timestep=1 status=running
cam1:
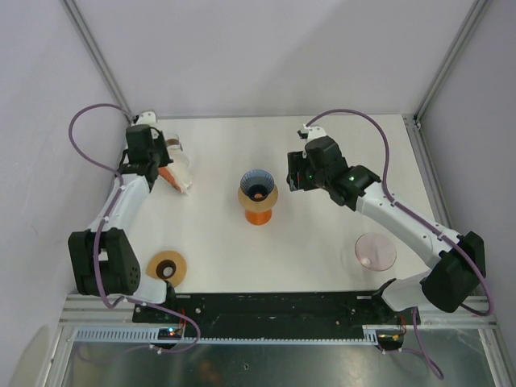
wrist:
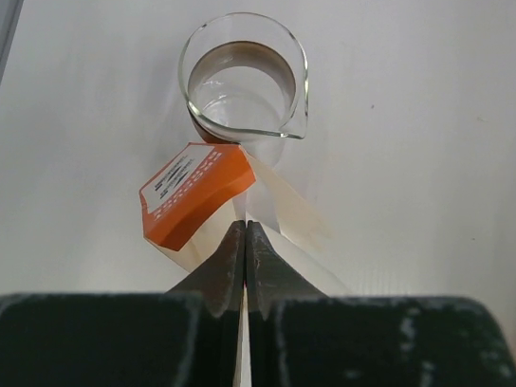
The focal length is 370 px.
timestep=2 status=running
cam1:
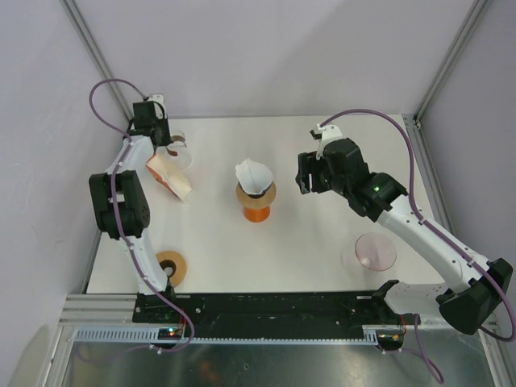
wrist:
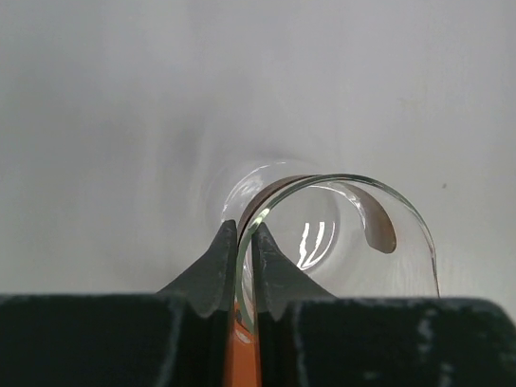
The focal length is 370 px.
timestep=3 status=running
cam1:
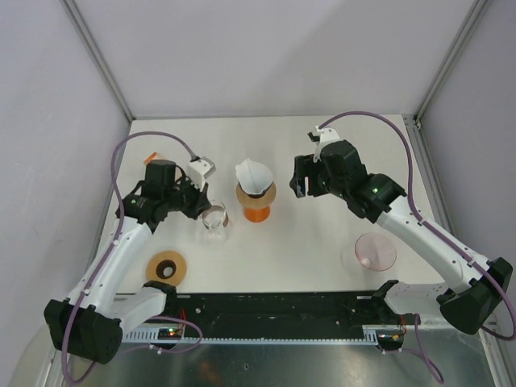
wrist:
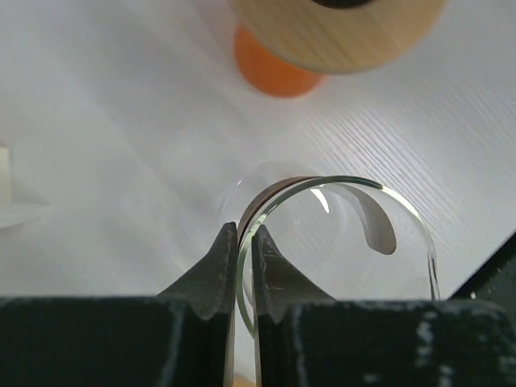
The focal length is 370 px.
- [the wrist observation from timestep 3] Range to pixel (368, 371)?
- Roughly 0.031 metres from the viewpoint.
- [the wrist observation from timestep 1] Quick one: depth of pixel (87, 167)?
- It's roughly 0.314 metres from the lens.
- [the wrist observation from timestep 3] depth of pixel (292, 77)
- About 0.291 metres from the camera.
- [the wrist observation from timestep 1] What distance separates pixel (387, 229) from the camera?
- 0.326 metres.
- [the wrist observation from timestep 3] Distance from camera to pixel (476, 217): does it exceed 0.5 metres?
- No
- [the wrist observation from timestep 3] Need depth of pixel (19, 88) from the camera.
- Roughly 0.295 metres.
